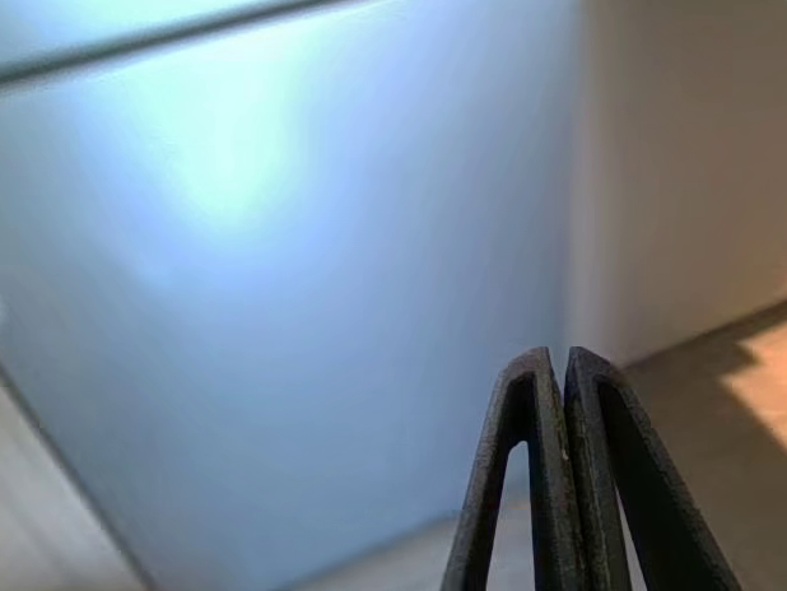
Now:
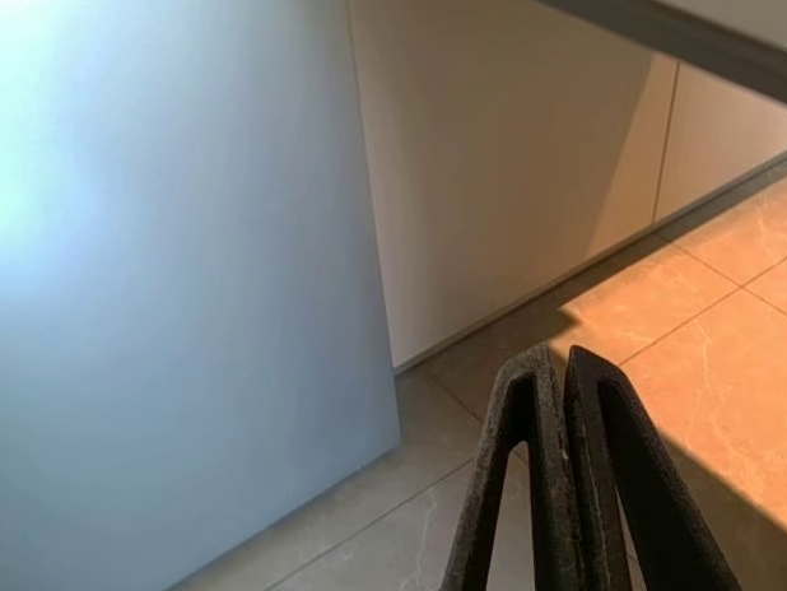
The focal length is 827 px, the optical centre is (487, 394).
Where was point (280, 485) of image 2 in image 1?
[443, 488]
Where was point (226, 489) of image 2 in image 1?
[393, 485]
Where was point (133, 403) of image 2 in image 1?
[324, 399]
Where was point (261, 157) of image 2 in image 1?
[474, 185]
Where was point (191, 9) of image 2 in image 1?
[431, 47]
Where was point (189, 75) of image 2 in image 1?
[419, 107]
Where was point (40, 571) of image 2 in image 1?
[222, 536]
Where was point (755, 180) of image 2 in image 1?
out of view
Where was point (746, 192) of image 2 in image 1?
out of view
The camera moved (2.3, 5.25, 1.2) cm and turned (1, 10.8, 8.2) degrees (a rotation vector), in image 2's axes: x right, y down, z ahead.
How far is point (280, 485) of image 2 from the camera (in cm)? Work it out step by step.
Same point in image 1: (443, 488)
Lens distortion: small
Without the rotation = (443, 488) rotated by (-1, -10.8, -8.2) degrees = (299, 522)
Disparity in y = 522 - 485 = 37 px
Pixels from centre = 522 - 394 = 128 px
Depth = (focal length * move down - pixels from centre * move ahead) / disparity = (827 * 5.25 - 128 * 1.2) / 37 = (4341.75 - 153.6) / 37 = 4188.15 / 37 = 113.2 cm
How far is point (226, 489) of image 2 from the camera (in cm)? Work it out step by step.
Same point in image 1: (393, 485)
Lens distortion: small
Without the rotation = (393, 485) rotated by (-1, -10.8, -8.2) degrees = (246, 528)
Disparity in y = 528 - 489 = 39 px
Pixels from centre = 528 - 394 = 134 px
Depth = (focal length * move down - pixels from centre * move ahead) / disparity = (827 * 5.25 - 134 * 1.2) / 39 = (4341.75 - 160.8) / 39 = 4180.95 / 39 = 107.2 cm
